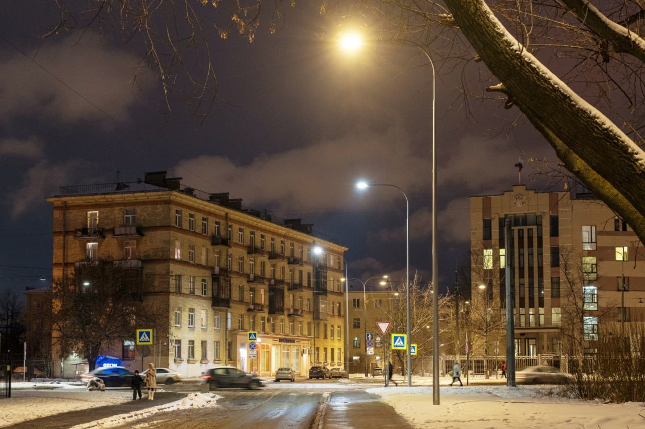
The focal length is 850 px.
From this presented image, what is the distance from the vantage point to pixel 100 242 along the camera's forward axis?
75297mm

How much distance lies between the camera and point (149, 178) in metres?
79.7

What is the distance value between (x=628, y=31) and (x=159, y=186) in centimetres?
7277

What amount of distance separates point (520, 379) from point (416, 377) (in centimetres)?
2012

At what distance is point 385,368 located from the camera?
51.7 meters

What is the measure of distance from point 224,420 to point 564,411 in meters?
9.36

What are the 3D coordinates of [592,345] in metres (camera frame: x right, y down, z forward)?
(8.68, 4.22, 27.37)

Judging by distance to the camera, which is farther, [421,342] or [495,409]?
[421,342]

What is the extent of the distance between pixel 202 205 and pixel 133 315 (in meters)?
15.8

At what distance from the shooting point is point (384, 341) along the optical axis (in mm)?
54062

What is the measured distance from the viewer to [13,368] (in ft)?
256

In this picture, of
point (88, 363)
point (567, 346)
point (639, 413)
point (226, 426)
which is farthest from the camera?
point (88, 363)

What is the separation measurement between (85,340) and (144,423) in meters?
43.7

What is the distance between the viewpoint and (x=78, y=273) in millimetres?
67367

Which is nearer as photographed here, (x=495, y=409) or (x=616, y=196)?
(x=616, y=196)

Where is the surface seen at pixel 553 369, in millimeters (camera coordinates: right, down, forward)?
(13400, 8991, 49540)

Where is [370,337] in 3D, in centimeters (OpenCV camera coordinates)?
(349, 898, 6184)

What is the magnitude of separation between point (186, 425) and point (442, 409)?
22.9 feet

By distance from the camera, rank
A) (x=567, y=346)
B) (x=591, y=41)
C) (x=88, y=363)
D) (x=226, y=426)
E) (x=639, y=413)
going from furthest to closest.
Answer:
(x=88, y=363), (x=567, y=346), (x=226, y=426), (x=639, y=413), (x=591, y=41)

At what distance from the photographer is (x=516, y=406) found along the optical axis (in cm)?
2301

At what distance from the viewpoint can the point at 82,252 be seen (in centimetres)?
7553

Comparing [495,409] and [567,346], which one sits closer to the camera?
[495,409]

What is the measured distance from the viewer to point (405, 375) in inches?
2620
